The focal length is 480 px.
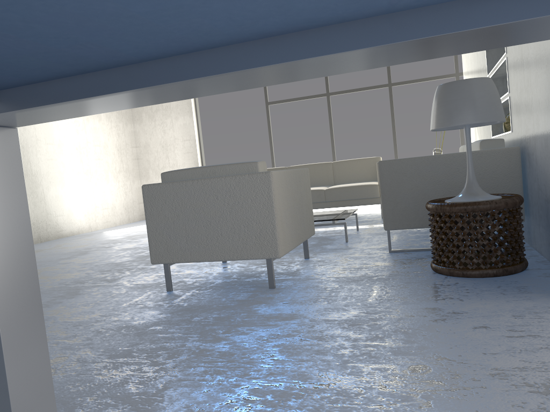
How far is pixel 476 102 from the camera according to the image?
2.20 m

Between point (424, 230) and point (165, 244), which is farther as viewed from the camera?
point (424, 230)

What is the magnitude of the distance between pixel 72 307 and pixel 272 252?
108cm

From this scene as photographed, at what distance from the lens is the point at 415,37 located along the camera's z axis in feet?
1.85

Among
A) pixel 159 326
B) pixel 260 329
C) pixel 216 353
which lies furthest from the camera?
pixel 159 326

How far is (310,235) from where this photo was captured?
2986mm

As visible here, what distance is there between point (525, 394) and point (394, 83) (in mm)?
6641

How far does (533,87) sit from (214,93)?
2205 millimetres

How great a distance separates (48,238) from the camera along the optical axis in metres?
6.38

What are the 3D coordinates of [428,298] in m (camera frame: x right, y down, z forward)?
(0.64, 0.38, 1.97)

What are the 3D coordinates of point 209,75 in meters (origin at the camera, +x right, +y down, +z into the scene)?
(-0.09, -0.18, 0.65)

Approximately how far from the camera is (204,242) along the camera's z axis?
2487 millimetres

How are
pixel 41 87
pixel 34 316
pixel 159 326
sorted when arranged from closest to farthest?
pixel 41 87 < pixel 34 316 < pixel 159 326

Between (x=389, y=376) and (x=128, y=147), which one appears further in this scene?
(x=128, y=147)

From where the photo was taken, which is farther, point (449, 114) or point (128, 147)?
point (128, 147)

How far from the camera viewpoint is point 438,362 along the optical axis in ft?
4.40

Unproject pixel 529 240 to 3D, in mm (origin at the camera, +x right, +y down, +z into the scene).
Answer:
(1508, 205, 2825)

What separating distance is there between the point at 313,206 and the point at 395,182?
7.42 feet

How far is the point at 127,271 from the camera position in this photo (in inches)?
132

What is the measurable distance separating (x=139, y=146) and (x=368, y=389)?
25.7 feet

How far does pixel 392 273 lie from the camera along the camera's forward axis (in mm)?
2479

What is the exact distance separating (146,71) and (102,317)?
1.80m

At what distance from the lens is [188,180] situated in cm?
249
